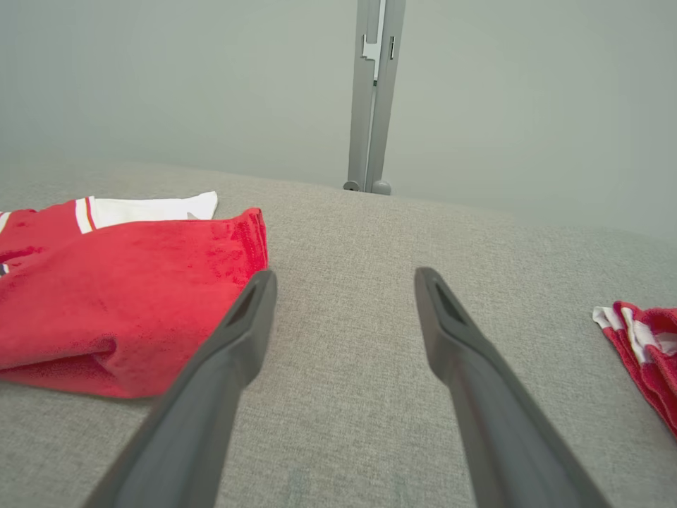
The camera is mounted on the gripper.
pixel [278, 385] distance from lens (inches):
7.8
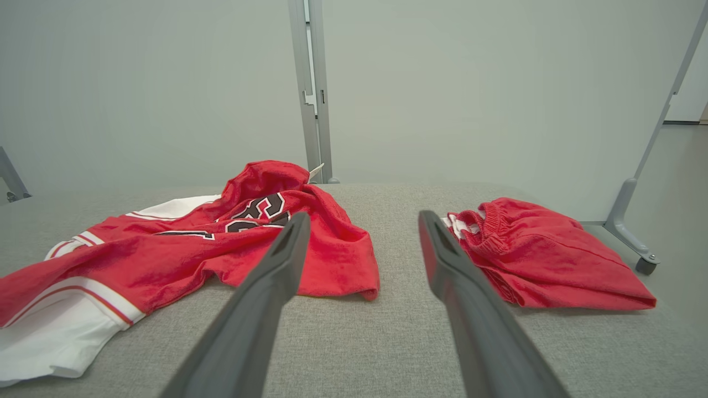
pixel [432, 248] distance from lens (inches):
3.4
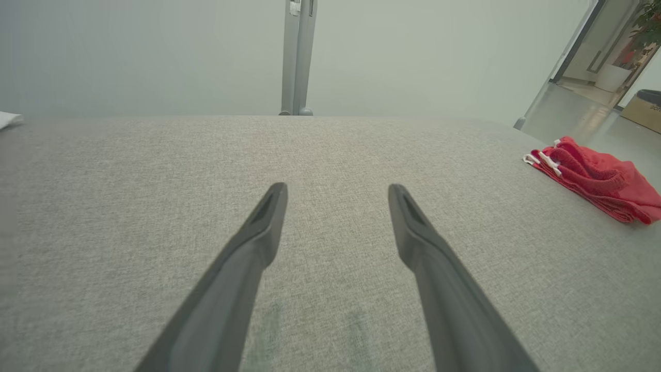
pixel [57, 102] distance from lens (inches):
19.6
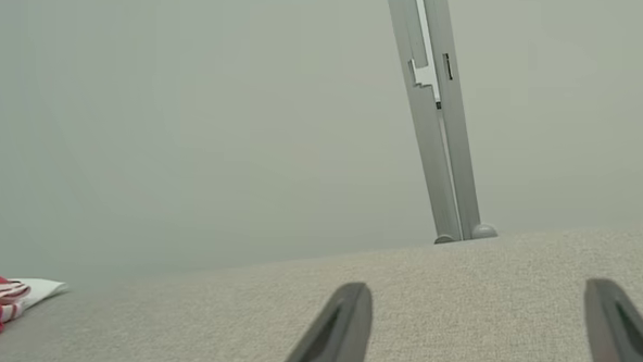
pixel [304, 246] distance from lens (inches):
35.8
